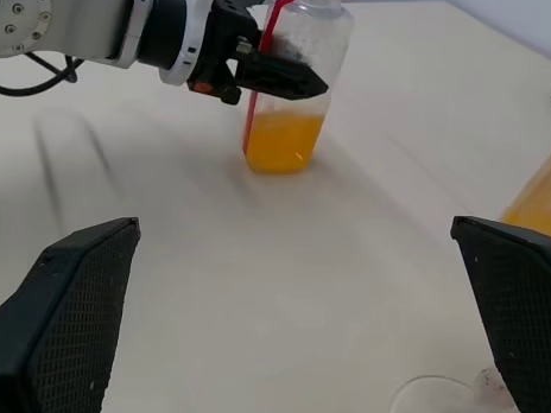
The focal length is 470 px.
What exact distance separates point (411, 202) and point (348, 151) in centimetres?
7.9

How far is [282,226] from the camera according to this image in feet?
1.179

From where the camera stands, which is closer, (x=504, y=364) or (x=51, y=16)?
(x=504, y=364)

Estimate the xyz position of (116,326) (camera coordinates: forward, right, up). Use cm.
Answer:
(8.8, -3.0, -2.3)

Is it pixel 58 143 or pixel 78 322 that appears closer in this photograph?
pixel 78 322

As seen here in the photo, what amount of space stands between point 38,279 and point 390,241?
0.324 meters

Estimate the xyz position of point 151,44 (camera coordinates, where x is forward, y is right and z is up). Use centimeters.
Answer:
(29.6, -8.1, 10.6)

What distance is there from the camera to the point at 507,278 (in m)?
0.086

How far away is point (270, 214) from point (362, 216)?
76mm

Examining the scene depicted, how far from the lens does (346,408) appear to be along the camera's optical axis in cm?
25.9

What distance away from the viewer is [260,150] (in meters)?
0.375

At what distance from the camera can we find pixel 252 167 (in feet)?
1.288

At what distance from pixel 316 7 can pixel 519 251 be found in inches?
10.28

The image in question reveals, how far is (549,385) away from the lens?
7.5cm

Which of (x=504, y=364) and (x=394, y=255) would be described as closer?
(x=504, y=364)

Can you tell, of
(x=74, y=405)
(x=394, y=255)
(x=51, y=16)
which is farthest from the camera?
(x=394, y=255)

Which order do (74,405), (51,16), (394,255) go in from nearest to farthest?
(74,405) < (51,16) < (394,255)

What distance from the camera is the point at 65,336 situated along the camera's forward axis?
0.065 metres

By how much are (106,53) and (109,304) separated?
0.828 feet

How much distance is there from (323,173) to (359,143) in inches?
2.72

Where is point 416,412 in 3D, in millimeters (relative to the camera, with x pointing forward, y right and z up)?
(265, 77, -113)

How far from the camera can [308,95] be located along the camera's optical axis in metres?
0.339

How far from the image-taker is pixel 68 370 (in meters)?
0.066
